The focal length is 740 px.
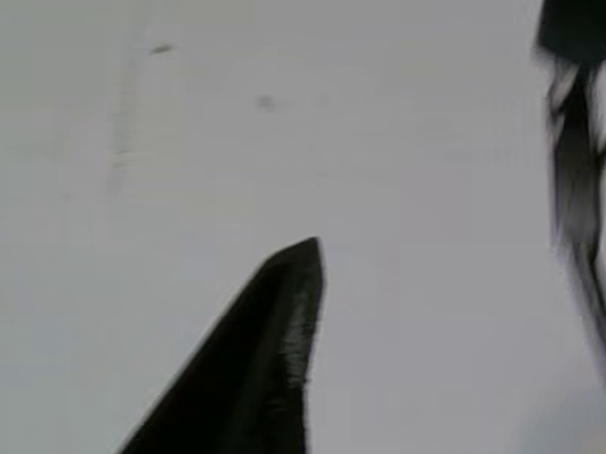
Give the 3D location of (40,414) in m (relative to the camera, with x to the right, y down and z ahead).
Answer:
(-0.105, 0.078, 0.326)

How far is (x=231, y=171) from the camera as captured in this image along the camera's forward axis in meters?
0.34

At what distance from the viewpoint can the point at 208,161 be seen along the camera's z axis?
0.33 m

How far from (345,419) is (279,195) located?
0.358ft

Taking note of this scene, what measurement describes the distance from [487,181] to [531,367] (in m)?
0.10

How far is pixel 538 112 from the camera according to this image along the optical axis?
38.3cm

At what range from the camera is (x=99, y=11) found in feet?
1.06

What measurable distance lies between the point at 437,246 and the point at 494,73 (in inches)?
3.73

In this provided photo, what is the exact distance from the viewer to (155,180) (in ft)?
1.08

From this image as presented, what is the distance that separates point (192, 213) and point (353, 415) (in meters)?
0.12

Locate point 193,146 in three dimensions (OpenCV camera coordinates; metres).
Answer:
(-0.044, -0.033, 0.333)

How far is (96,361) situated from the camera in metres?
0.33

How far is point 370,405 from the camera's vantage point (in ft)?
1.16

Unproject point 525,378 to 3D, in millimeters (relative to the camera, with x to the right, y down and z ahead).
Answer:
(116, 80, 373)

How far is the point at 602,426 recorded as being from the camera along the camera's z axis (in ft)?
1.25

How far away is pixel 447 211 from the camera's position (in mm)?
368

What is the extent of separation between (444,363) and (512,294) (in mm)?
52

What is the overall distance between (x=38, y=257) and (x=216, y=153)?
0.08 m
